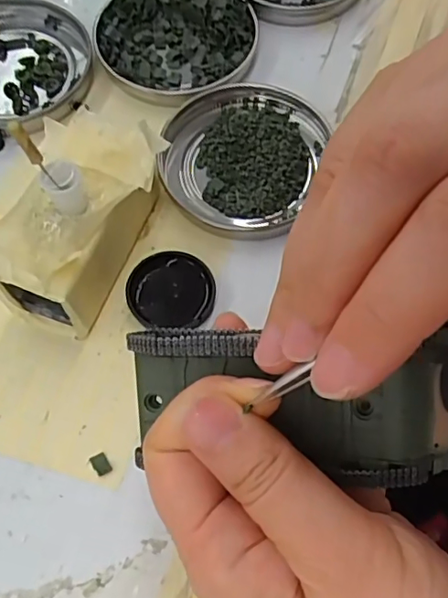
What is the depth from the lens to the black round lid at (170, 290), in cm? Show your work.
Opposite edges: (125, 290), (216, 290)
Real size across the line of sight ≈ 3.8 cm
Size in pixels = 216 - 125 = 91 px
Focal length ≈ 560 px
Distance = focal length · real size / size in pixels = 560 · 3.8 / 91 = 23.4 cm
